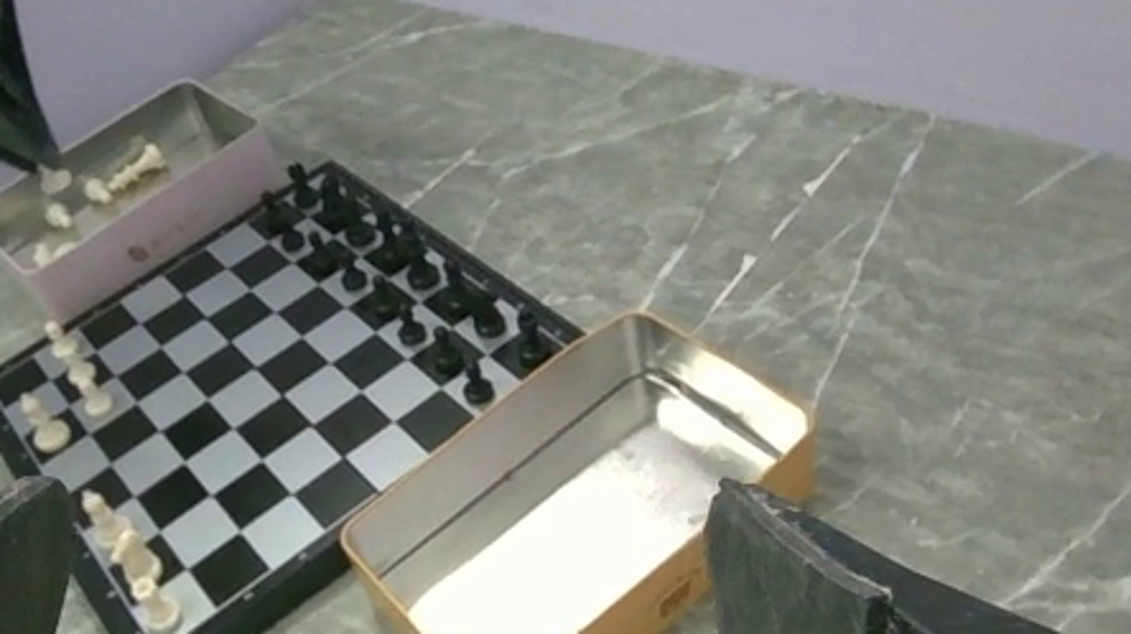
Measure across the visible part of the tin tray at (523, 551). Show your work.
True size ≈ 12.9 cm
Opposite edges: (497, 402), (682, 609)
Apparent size = √((682 − 497)² + (609 − 402)²) = 278 px
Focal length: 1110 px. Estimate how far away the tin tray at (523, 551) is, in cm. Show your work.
Distance = focal length × true size ÷ apparent size = 1110 × 12.9 ÷ 278 = 51.5 cm
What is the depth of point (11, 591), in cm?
12.8
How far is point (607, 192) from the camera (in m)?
0.692
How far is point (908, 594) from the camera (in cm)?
9.7
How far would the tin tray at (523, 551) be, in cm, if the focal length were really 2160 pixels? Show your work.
Distance = focal length × true size ÷ apparent size = 2160 × 12.9 ÷ 278 = 100.2 cm
